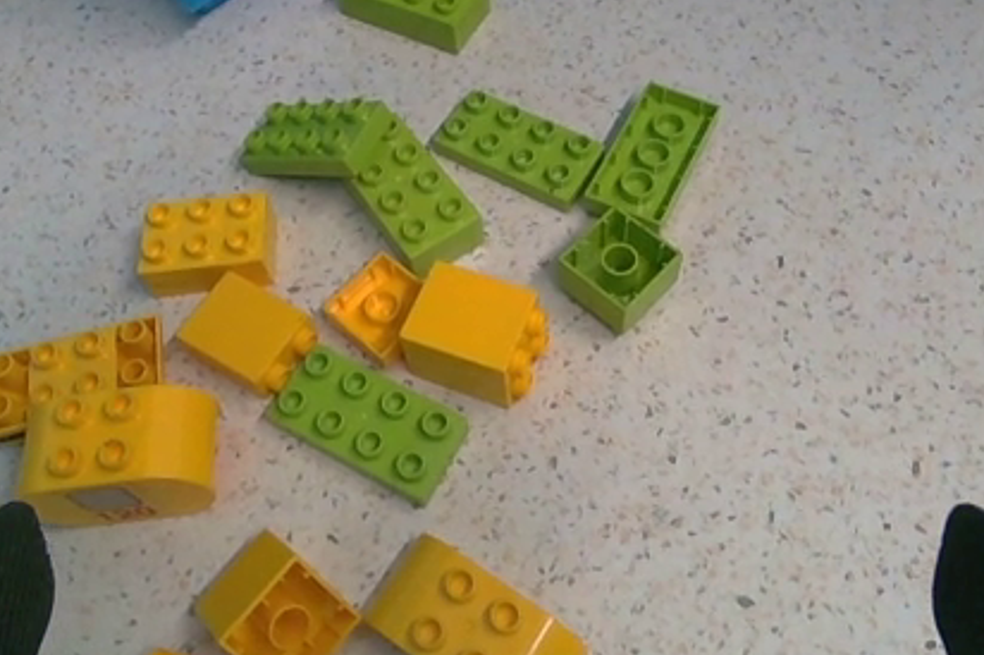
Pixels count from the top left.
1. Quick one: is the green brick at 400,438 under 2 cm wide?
Nope.
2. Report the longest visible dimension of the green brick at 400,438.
Roughly 6.4 cm at its longest.
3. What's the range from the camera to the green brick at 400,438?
Roughly 31.2 cm.
